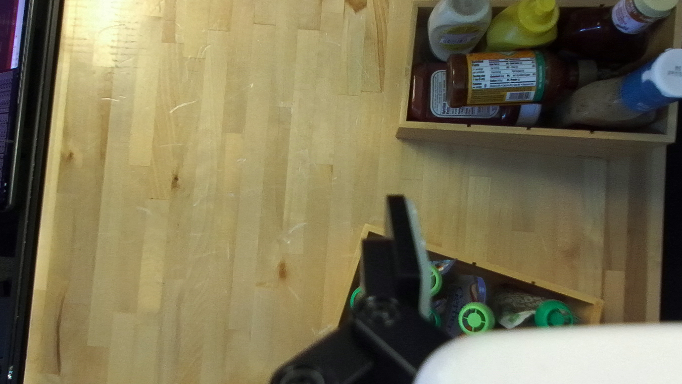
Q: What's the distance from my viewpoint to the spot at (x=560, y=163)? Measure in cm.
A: 63.8 cm
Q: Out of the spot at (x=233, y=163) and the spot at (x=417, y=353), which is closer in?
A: the spot at (x=417, y=353)
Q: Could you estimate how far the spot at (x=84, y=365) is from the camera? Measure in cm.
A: 62.9 cm
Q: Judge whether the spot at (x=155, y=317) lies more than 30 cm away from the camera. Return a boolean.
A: true
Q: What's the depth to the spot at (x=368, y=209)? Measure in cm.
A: 63.9 cm
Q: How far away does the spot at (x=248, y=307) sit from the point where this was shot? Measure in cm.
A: 63.1 cm
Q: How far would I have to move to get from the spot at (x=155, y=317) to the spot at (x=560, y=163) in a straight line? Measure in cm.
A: 53.1 cm
